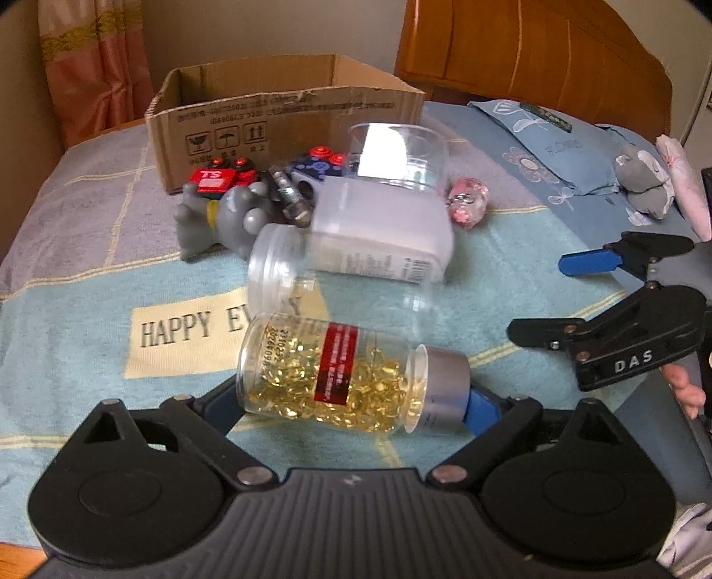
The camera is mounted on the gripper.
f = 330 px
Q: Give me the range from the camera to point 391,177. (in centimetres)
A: 20.8 cm.
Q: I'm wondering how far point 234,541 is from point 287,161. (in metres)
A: 0.288 m.
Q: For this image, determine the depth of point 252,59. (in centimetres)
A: 36.9 cm.
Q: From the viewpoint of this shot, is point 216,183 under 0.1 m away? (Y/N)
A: N.
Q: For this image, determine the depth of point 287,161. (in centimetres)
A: 27.5 cm.
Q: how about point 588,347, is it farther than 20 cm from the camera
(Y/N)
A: N.
